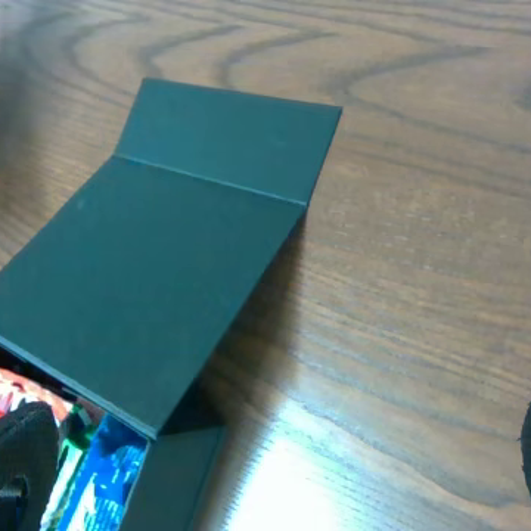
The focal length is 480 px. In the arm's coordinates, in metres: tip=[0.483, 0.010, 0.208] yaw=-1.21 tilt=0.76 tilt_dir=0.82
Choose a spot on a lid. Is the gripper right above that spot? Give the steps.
Lid: at (112, 303)
Going straight down, the gripper lands at: (423, 400)
Error right in the picture ≈ -0.198 m
Error up in the picture ≈ 0.063 m
Picture right, in the arm's axes = (cos(yaw), sin(yaw)) = (cos(-1.21), sin(-1.21)) = (0.353, -0.936)
Picture up, in the arm's axes = (-sin(yaw), cos(yaw)) = (0.936, 0.353)
Move = error right × picture right + error up × picture up = -0.198 × (0.353, -0.936) + 0.063 × (0.936, 0.353) = (-0.011, 0.208) m
New position = tip + move = (0.483, 0.010) + (-0.011, 0.208) = (0.472, 0.218) m
Length of the move = √((-0.011)² + 0.208²) = 0.208 m
Lined up (within 0.02 m)? 0.208 ≥ 0.02, so no
